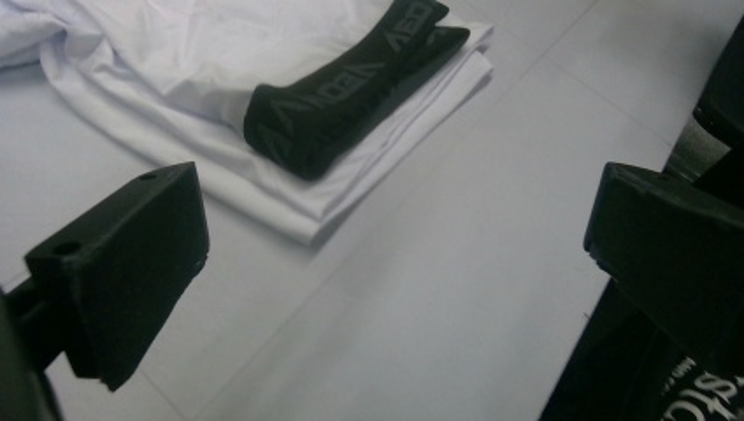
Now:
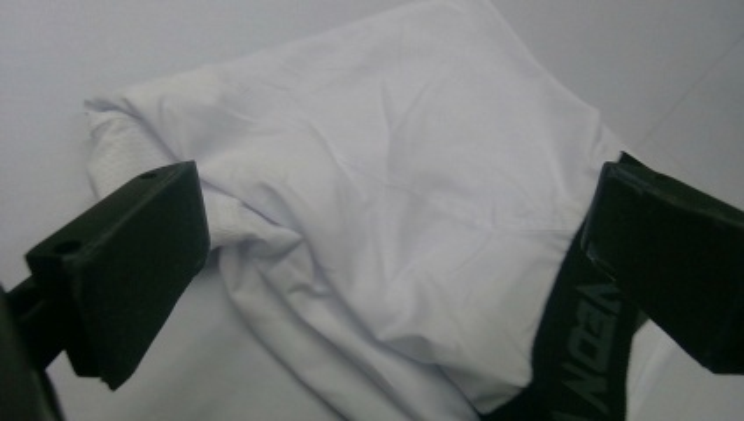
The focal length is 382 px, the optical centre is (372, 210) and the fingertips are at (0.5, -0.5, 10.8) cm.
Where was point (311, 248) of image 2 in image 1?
[109, 39]
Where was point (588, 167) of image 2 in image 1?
[377, 2]
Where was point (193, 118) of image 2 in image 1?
out of view
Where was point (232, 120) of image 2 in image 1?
out of view
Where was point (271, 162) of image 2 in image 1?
out of view
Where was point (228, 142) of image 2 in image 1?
out of view
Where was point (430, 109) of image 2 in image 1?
out of view
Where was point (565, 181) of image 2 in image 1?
[355, 10]
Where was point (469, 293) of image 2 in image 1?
[248, 71]
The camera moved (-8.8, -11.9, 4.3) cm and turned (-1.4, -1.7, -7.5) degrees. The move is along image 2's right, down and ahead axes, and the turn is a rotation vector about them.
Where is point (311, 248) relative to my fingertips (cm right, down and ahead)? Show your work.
Same point in image 1: (109, 39)
Lens distortion: small
With the camera's turn undone = (109, 39) rotated by (1.4, 1.7, 7.5) degrees = (147, -1)
Disparity in y = -1 − 248 = -249 px
Pixels from centre = -1 − 210 = -211 px
Depth = (focal length × move down − pixels from centre × move ahead) ÷ disparity = (382 × (-11.9) − (-211) × 4.3) ÷ (-249) = (-4545.8 − (-907.3)) ÷ (-249) = -3638.5 ÷ (-249) = 14.6 cm
Right of the camera = (x − centre x) × depth ÷ focal length = (311 − 372) × 14.6 ÷ 382 = -2.3 cm
Down from the camera = (y − centre y) × depth ÷ focal length = (248 − 210) × 14.6 ÷ 382 = 1.5 cm
From the fingertips = (right, down, depth) − fingertips = (-2.3, 1.5, 14.6) − (0.5, -0.5, 10.8) = (-2.8, 2.0, 3.8) cm
Is that point where the fingertips would close? no
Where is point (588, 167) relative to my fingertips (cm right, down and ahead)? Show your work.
Same point in image 1: (377, 2)
Lens distortion: small
With the camera's turn undone = (377, 2) rotated by (1.4, 1.7, 7.5) degrees = (417, -7)
Disparity in y = -7 − 167 = -174 px
Pixels from centre = -7 − 210 = -217 px
Depth = (focal length × move down − pixels from centre × move ahead) ÷ disparity = (382 × (-11.9) − (-217) × 4.3) ÷ (-174) = (-4545.8 − (-933.1)) ÷ (-174) = -3612.7 ÷ (-174) = 20.8 cm
Right of the camera ≈ 11.9 cm
Down from the camera ≈ -2.4 cm
From the fingertips = (right, down, depth) − fingertips = (11.9, -2.4, 20.8) − (0.5, -0.5, 10.8) = (11.4, -1.9, 10.0) cm
Is that point where the fingertips would close? no
